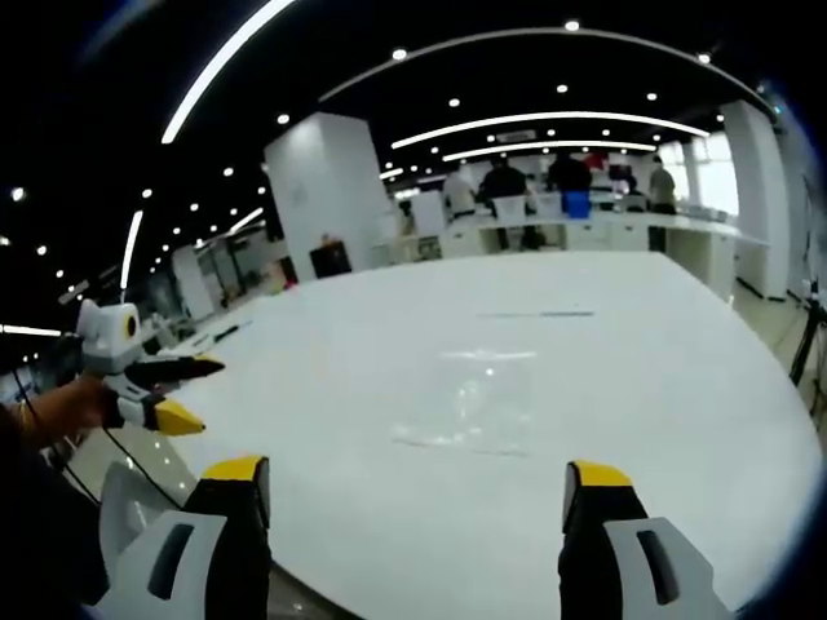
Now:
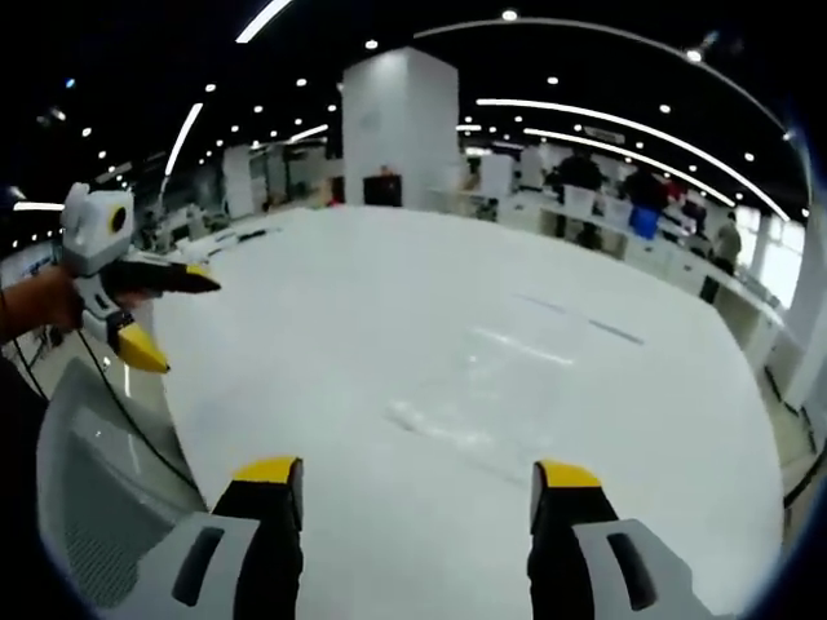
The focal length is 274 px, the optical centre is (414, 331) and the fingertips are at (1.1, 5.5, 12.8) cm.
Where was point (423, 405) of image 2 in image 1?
[418, 424]
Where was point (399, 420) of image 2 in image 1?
[403, 440]
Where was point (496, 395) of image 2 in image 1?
[479, 399]
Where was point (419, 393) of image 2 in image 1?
[414, 417]
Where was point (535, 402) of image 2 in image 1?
[513, 393]
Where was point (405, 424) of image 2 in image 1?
[408, 442]
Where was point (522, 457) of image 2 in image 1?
[516, 438]
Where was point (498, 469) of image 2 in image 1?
[499, 453]
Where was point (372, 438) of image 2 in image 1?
[387, 460]
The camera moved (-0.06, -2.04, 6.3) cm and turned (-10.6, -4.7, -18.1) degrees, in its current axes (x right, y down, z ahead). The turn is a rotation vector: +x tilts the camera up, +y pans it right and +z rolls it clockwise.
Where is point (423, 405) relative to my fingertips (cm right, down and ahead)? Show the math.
In image 1: (418, 424)
Lens distortion: too large to triangulate
Depth by eye ≈ 29.0 cm
Right of the camera ≈ 0.9 cm
Down from the camera ≈ 8.0 cm
From the fingertips = (right, down, depth) - fingertips = (0.9, 8.0, 29.0) - (1.1, 5.5, 12.8) = (-0.2, 2.5, 16.2) cm
Would closing now pinch that exact spot? no
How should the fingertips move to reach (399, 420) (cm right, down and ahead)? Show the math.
In image 1: (403, 440)
Lens distortion: too large to triangulate
Depth by eye ≈ 27.1 cm
Right of the camera ≈ -1.5 cm
Down from the camera ≈ 9.1 cm
From the fingertips = (right, down, depth) - fingertips = (-1.5, 9.1, 27.1) - (1.1, 5.5, 12.8) = (-2.6, 3.6, 14.3) cm
Would closing now pinch that exact spot? no
